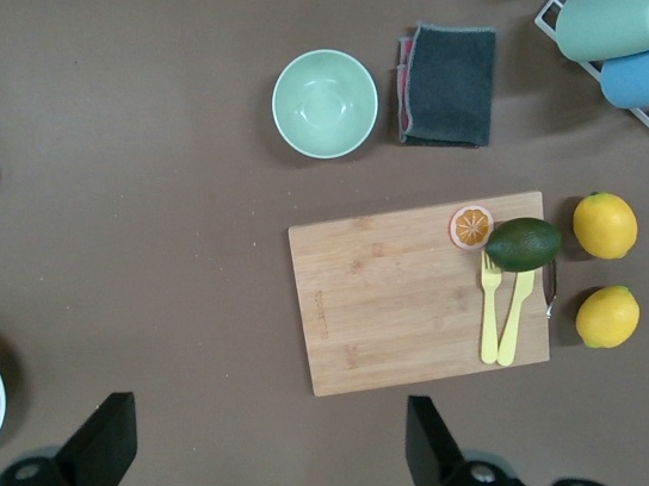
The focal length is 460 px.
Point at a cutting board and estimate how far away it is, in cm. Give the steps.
Pixel: (420, 297)
Edge pixels: (413, 208), (438, 378)
Apparent size = sqrt((438 - 413)**2 + (378 - 208)**2) = 172 px
Actual size ~ 23.8 cm
Depth = focal length * actual size / apparent size = 460 * 23.8 / 172 = 63.7 cm
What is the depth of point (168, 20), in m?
0.55
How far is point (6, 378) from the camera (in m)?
0.63
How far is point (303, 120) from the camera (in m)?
0.56
